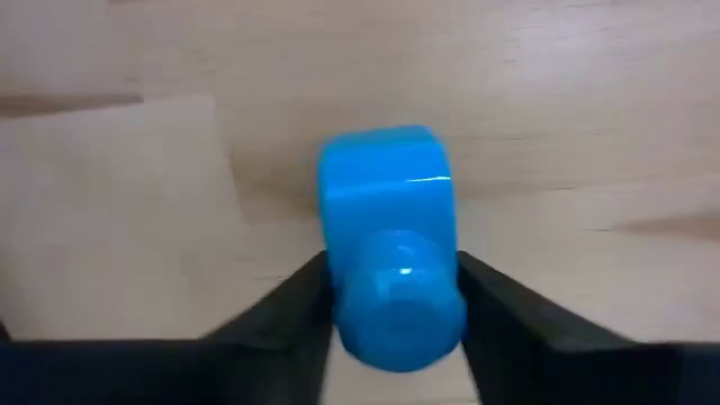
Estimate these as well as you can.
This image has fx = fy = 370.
Could you tell me the width of the blue block at [387, 243]? No need to be exact.
3 cm

Depth comparison between the desk at [563, 113] and the blue block at [387, 243]: which is farther?
Options: the blue block | the desk
the desk

What's your best estimate of how long the blue block at [387, 243] is?
Options: 1 cm | 6 cm | 3 cm
6 cm

